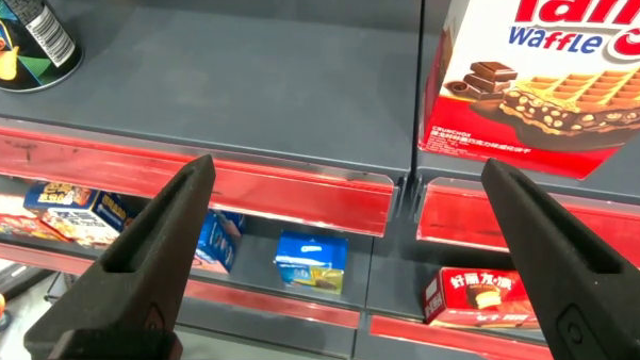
### the depth at the spot at pixel (255, 162)? Roughly is fine. Spell it out.
Two hundred twenty-seven millimetres

### what depth is the spot at pixel (471, 149) at
Roughly is fine. Spell it out.
Two hundred two millimetres

### What distance separates the spot at pixel (552, 126) from the camera? Roughly is fine. Spell it out.
One hundred seventy-two millimetres

### Answer this for the image: the spot at pixel (529, 39) closer to the camera than the spot at pixel (22, 209)?
Yes

### what's the real distance the spot at pixel (50, 81) to the spot at pixel (22, 209)
Roughly is fine. Spell it out.
Four hundred two millimetres

### Find the depth of the spot at pixel (50, 81). Roughly is fine. Spell it out.
Two hundred sixty-three millimetres

### Estimate depth: the spot at pixel (6, 232). Roughly is fine. Spell it out.
Six hundred fifty-three millimetres

